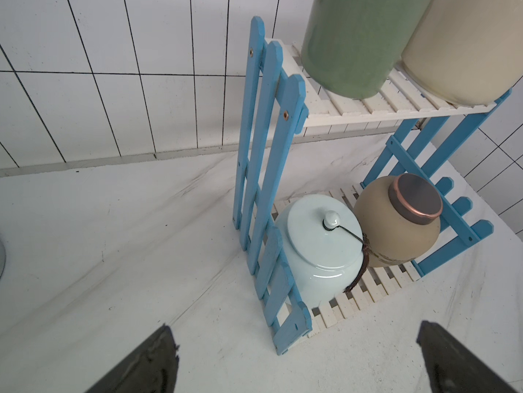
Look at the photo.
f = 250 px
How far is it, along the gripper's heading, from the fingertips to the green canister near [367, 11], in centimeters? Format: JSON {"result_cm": 12.9}
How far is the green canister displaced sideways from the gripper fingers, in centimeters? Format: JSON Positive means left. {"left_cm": -4.8}
